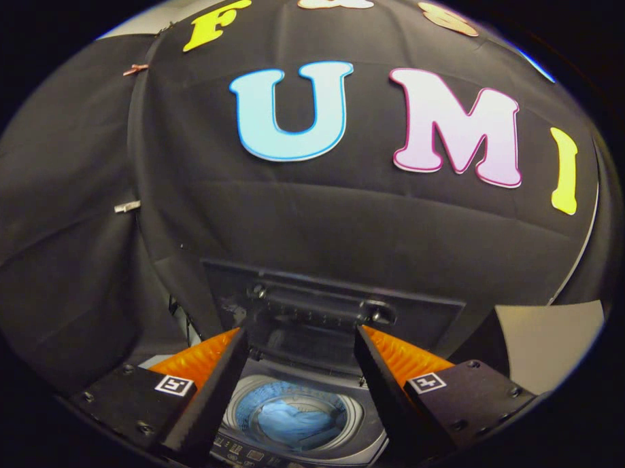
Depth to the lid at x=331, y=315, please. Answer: The camera is 25.0 centimeters from the lid at x=331, y=315.
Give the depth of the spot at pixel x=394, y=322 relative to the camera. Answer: Approximately 25.3 centimeters.
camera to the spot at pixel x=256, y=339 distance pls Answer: Depth: 34.7 centimeters.
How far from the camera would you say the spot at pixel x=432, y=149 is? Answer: Approximately 42.1 centimeters.
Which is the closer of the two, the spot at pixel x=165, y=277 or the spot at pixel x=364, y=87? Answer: It's the spot at pixel x=364, y=87.
